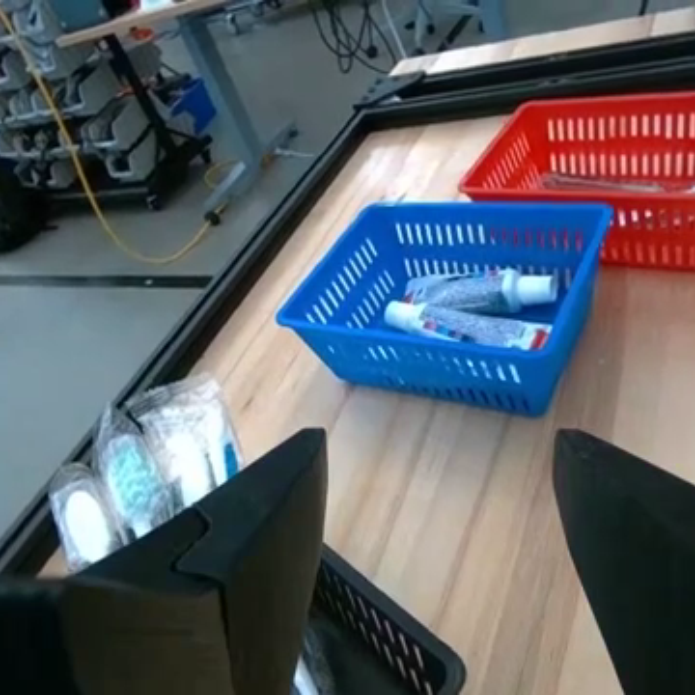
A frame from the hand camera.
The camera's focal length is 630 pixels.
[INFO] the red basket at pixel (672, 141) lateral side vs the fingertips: right
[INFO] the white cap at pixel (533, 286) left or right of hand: right
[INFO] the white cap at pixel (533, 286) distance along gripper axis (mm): 244
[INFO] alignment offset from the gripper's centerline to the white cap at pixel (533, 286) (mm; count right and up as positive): (70, -29)
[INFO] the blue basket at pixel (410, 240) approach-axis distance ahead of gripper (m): 0.299
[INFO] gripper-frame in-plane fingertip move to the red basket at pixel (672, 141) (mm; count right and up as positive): (170, 47)
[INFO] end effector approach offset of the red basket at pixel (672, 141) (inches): 12.6
